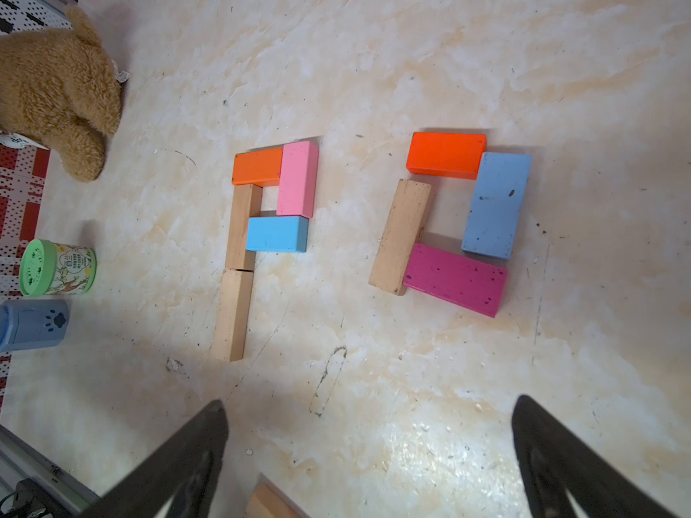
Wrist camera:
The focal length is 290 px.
From where this photo was taken, how far away is point (77,415)? Reply in plain English. -> The camera's distance to point (77,415) comes out to 39.8 centimeters.
Give an estimate of the distance between point (130,31) and point (376,82). Reply in plain English. -> Point (130,31) and point (376,82) sit about 44.9 centimeters from each other.
How far off is point (645,192) from point (654,20)? Reply in plain English. -> Point (654,20) and point (645,192) sit about 9.6 centimeters from each other.
